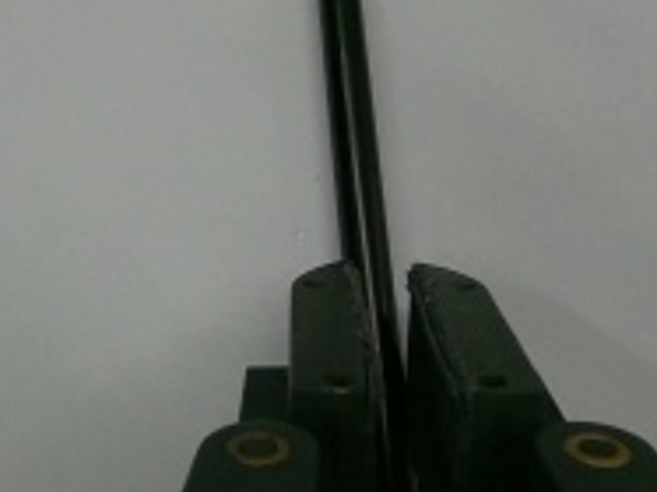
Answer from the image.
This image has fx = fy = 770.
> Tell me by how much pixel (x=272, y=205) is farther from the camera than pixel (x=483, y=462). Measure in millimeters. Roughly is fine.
approximately 53 mm
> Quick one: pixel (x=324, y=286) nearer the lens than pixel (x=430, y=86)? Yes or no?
yes
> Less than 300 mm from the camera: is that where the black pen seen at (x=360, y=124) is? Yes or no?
yes
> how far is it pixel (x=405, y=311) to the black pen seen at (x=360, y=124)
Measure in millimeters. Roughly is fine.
approximately 37 mm
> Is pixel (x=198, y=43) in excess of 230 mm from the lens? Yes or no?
no
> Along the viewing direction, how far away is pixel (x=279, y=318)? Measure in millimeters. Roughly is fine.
approximately 115 mm
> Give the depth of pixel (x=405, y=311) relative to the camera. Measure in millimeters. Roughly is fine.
approximately 101 mm
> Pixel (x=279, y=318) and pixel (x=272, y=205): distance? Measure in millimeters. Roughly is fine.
approximately 19 mm
